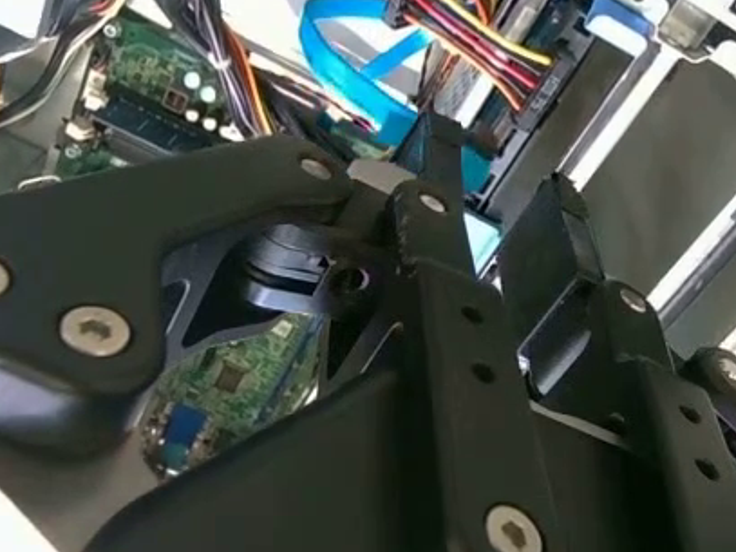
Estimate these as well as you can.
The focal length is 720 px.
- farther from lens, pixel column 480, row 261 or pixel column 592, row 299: pixel column 480, row 261
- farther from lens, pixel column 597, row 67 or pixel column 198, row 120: pixel column 198, row 120
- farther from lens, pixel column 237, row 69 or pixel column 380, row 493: pixel column 237, row 69
